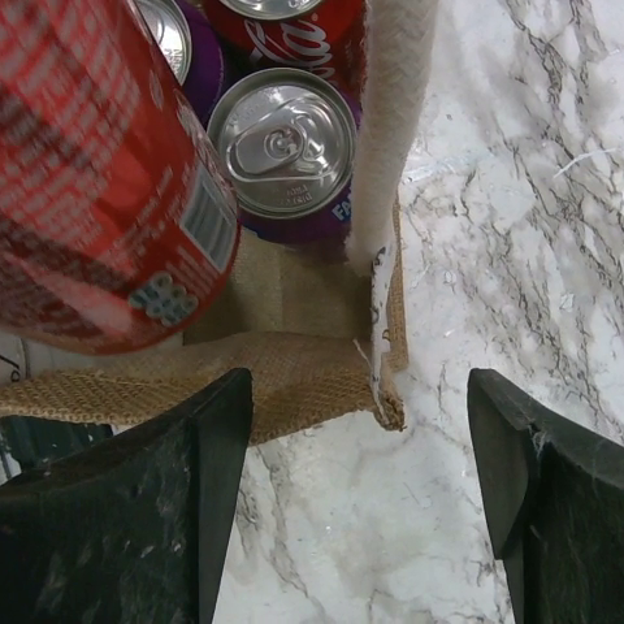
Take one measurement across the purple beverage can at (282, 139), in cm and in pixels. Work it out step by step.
True span ≈ 6.1 cm
Edges: (272, 241), (289, 69)
Span in pixels = √((289 - 272)² + (241 - 69)²) = 173 px
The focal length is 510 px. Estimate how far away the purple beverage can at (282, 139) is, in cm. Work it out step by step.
Depth = focal length × true span / span in pixels = 510 × 6.1 / 173 = 18.0 cm
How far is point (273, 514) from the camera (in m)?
0.295
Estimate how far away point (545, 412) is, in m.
0.106
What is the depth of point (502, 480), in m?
0.110
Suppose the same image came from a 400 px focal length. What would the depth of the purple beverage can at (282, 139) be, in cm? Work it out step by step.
Depth = focal length × true span / span in pixels = 400 × 6.1 / 173 = 14.1 cm
